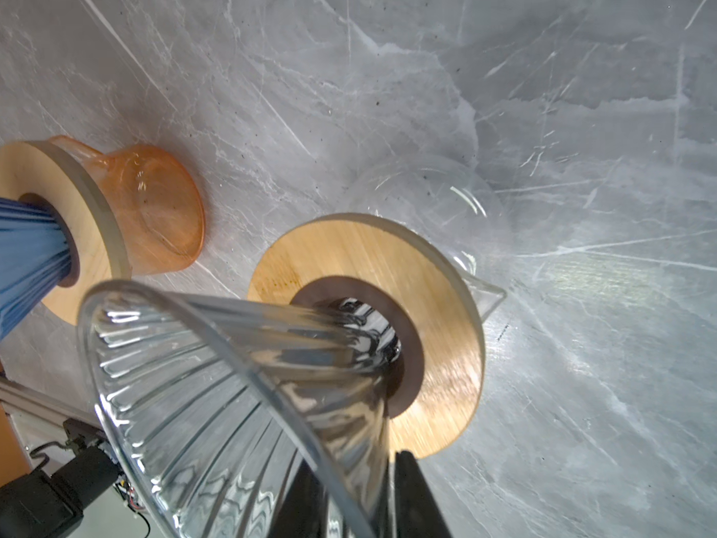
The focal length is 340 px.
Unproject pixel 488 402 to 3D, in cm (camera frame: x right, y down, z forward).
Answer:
(9.8, 9.4, 25.4)

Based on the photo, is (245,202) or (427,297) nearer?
(427,297)

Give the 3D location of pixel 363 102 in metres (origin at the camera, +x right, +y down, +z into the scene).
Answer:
(0.004, -0.101, 0.225)

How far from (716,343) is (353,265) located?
0.217 meters

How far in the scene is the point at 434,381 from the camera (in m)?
0.123

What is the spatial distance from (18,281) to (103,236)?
4.6 cm

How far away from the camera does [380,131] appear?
22.6 cm

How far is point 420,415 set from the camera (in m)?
0.130

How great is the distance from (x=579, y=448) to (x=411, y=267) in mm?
220

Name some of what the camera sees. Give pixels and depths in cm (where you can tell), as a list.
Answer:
- blue ribbed dripper (19, 252): 19.4 cm
- clear glass dripper (214, 400)

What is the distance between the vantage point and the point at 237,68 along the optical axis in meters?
0.252

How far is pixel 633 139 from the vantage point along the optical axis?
0.176 m

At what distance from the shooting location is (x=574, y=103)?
182 millimetres

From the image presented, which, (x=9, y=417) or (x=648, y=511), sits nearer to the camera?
(x=648, y=511)

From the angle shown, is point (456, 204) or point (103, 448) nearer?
point (456, 204)

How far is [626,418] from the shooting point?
0.219 meters

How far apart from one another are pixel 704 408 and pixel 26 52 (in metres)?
0.601

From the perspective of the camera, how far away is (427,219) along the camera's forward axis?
23.1 cm
